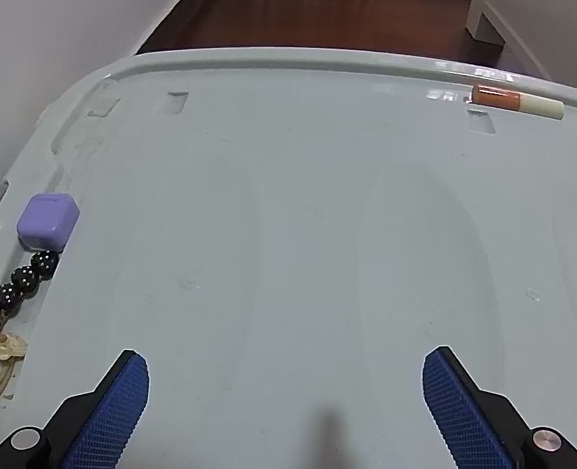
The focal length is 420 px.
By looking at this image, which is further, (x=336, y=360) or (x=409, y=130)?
(x=409, y=130)

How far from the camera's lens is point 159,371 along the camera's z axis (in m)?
0.168

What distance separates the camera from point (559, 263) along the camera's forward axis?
0.204 m

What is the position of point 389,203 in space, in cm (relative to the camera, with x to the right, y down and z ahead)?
(5.7, -1.8, 23.0)

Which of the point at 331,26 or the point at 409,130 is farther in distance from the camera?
the point at 331,26

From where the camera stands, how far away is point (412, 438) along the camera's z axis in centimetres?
15.0

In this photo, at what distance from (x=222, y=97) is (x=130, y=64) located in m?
0.105

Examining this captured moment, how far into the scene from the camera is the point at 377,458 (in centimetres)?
14.6

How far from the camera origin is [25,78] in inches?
20.88

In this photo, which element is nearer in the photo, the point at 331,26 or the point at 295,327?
the point at 295,327

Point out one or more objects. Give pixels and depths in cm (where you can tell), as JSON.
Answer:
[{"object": "black bead string", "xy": [13, 287]}, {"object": "purple case", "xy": [48, 220], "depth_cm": 20.2}]

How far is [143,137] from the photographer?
265 mm

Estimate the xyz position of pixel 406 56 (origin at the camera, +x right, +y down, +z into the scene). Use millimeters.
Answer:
(101, -153, 325)

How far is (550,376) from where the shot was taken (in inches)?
6.42

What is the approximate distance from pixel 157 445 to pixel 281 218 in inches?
5.10

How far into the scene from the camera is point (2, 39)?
45.1 cm

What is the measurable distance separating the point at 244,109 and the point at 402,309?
6.98 inches

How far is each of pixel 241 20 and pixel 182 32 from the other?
0.212m
